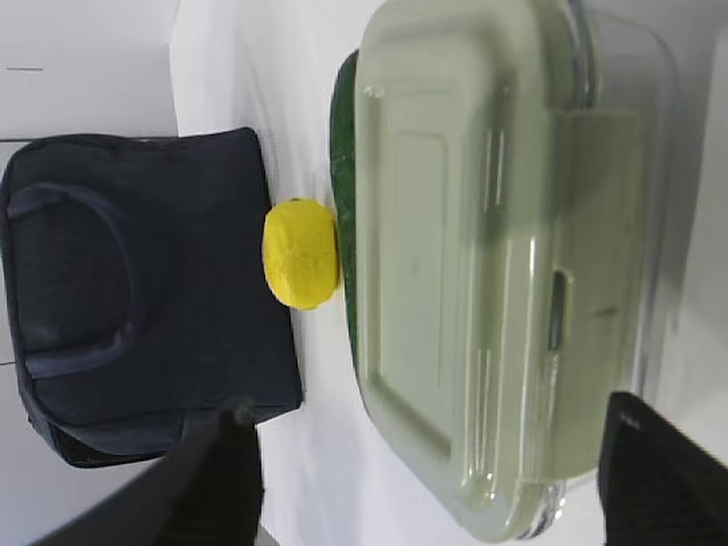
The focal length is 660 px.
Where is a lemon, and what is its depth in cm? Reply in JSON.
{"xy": [299, 242], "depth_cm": 38.3}
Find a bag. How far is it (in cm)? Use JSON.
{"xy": [148, 318], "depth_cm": 44.3}
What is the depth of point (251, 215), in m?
0.50
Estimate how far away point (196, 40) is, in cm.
71.2
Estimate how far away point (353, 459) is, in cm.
43.3
